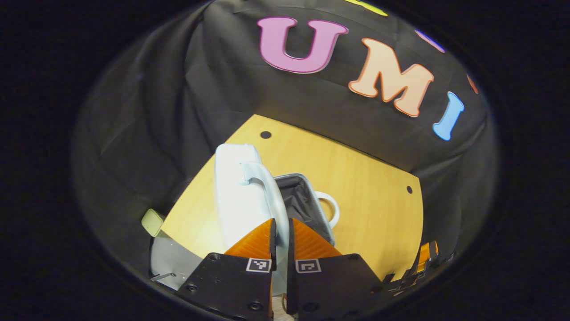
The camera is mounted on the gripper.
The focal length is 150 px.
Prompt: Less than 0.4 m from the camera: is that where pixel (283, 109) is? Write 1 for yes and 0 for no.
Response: 0

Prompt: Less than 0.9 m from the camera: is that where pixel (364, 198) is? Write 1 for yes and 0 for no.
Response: 1

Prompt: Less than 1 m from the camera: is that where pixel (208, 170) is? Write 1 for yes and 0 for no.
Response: 1

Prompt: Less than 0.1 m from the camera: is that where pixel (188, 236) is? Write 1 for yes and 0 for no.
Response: 0

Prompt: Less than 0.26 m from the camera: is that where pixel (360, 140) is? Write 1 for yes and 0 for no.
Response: 0

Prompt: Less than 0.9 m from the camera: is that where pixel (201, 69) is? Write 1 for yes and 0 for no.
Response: 1

